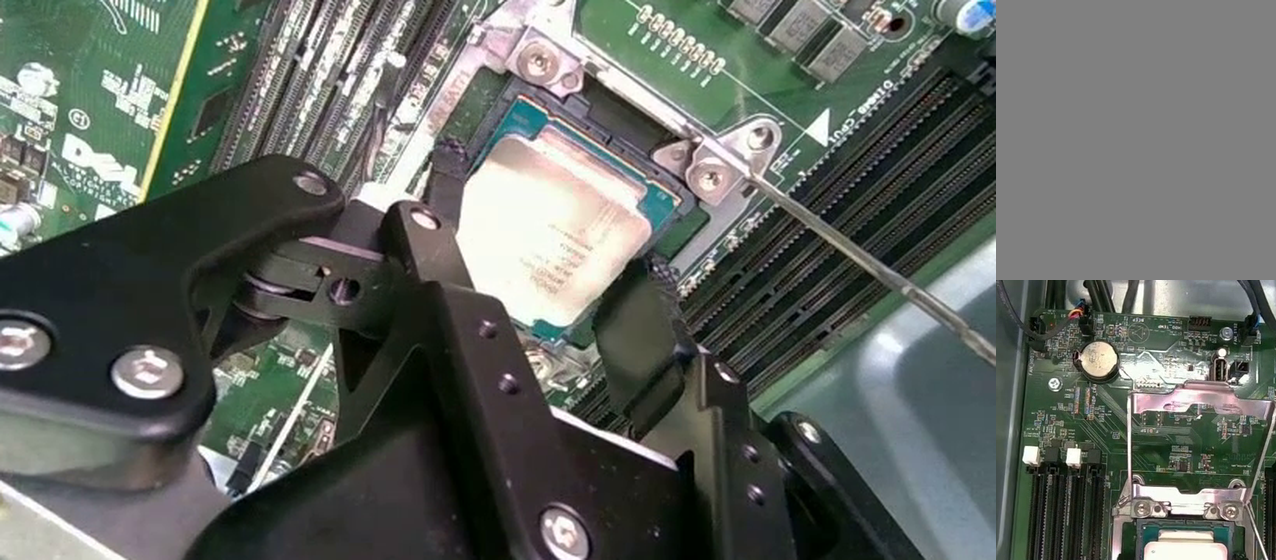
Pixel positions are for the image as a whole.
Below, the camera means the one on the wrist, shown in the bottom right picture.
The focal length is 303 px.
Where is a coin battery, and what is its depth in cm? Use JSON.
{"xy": [1098, 358], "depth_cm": 16.2}
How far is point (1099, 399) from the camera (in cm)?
16.6
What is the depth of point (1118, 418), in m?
0.166
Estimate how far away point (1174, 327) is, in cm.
17.3
